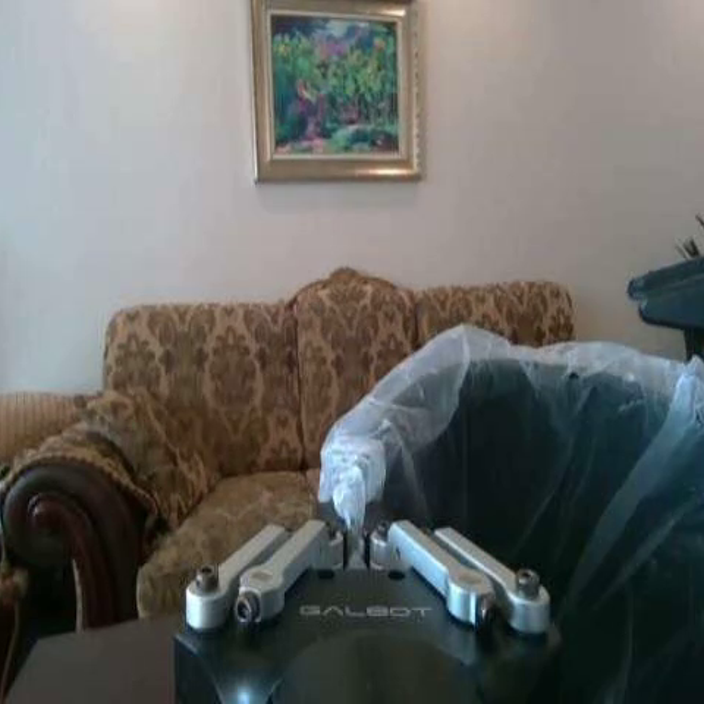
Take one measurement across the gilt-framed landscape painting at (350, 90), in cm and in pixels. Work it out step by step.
Actual size: about 78.6 cm
Opposite edges: (254, 90), (418, 90)
Size in the image = 418 - 254 = 164 px
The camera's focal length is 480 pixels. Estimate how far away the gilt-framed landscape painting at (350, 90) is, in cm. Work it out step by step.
Depth = focal length * actual size / size in the image = 480 * 78.6 / 164 = 230.0 cm
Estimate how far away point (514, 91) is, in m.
2.443
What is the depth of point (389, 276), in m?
2.334
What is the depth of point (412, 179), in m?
2.345
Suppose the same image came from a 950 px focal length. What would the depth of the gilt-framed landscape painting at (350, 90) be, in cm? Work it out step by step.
Depth = focal length * actual size / size in the image = 950 * 78.6 / 164 = 455.3 cm
